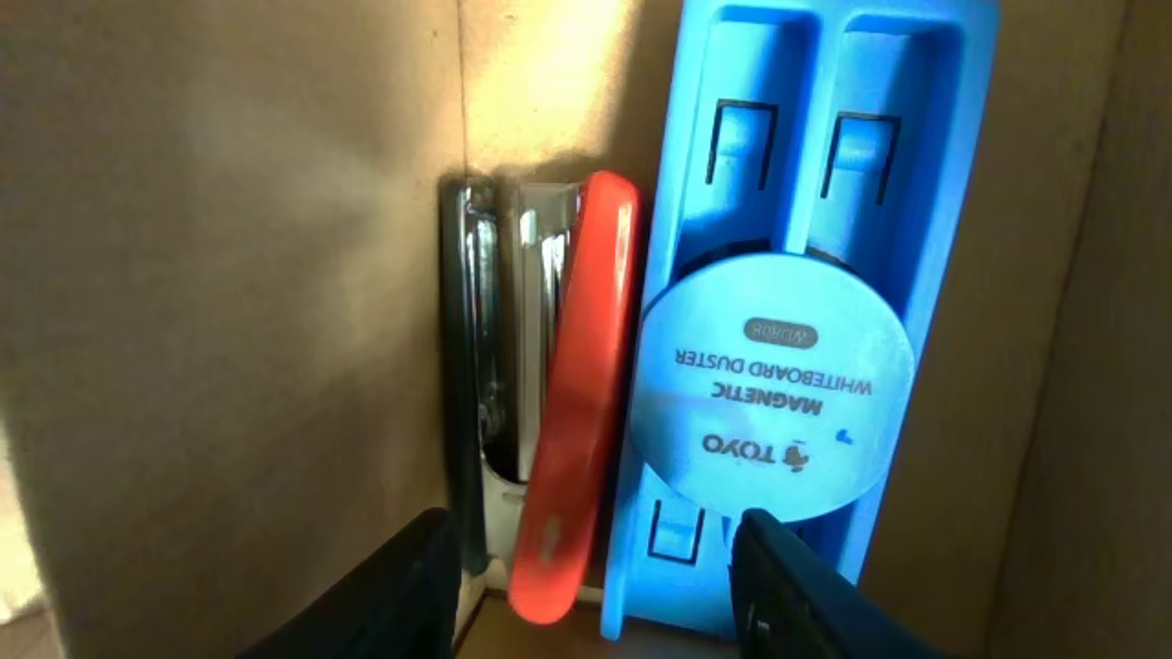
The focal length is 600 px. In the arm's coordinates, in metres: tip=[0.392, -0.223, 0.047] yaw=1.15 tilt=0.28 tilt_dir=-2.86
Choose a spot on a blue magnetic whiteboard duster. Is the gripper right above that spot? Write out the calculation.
Blue magnetic whiteboard duster: pixel (801, 275)
Where the gripper would land: (612, 459)
Offset right in the picture ≈ 0.032 m
Offset up in the picture ≈ 0.041 m
Picture right, in the arm's axes = (cos(yaw), sin(yaw)) = (cos(1.15), sin(1.15)) = (0.408, 0.913)
Picture up, in the arm's axes = (-sin(yaw), cos(yaw)) = (-0.913, 0.408)
Move = offset right × picture right + offset up × picture up = 0.032 × (0.408, 0.913) + 0.041 × (-0.913, 0.408) = (-0.024, 0.046) m
Goal = tip + move = (0.392, -0.223) + (-0.024, 0.046) = (0.368, -0.177) m
Length of the move = √((-0.024)² + 0.046²) = 0.052 m
Lined up (within 0.02 m)? 0.052 ≥ 0.02, so no
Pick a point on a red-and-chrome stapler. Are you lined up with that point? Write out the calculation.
Red-and-chrome stapler: pixel (555, 412)
Where the gripper would land: (612, 459)
Offset right in the picture ≈ -0.012 m
Offset up in the picture ≈ 0.010 m
Picture right, in the arm's axes = (cos(yaw), sin(yaw)) = (cos(1.15), sin(1.15)) = (0.408, 0.913)
Picture up, in the arm's axes = (-sin(yaw), cos(yaw)) = (-0.913, 0.408)
Move = offset right × picture right + offset up × picture up = -0.012 × (0.408, 0.913) + 0.010 × (-0.913, 0.408) = (-0.014, -0.007) m
Goal = tip + move = (0.392, -0.223) + (-0.014, -0.007) = (0.378, -0.230) m
Length of the move = √((-0.014)² + (-0.007)²) = 0.016 m
Lined up (within 0.02 m)? 0.016 < 0.02, so yes
